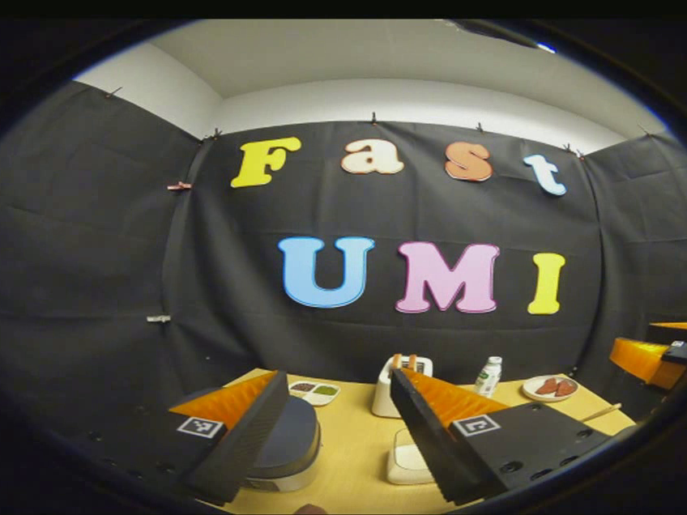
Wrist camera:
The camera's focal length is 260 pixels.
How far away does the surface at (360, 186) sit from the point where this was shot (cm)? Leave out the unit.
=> 93.3
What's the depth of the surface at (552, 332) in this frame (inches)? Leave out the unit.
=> 26.2
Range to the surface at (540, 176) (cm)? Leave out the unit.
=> 78.2
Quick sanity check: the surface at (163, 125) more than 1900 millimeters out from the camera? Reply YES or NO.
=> NO
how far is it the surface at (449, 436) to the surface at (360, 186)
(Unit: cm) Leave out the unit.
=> 94.5
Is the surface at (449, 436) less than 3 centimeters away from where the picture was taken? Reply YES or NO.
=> NO
